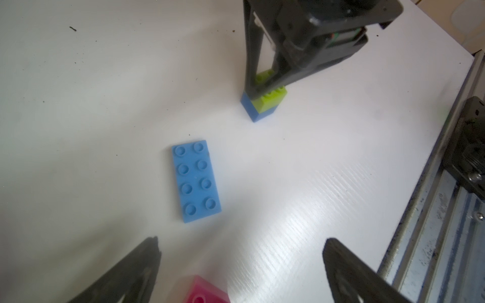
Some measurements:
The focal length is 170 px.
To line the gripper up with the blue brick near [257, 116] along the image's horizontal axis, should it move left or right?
Right.
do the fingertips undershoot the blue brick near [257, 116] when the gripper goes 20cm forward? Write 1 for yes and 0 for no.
0
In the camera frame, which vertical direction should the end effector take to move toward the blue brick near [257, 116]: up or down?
Up.
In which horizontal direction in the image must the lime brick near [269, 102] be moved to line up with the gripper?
Left.
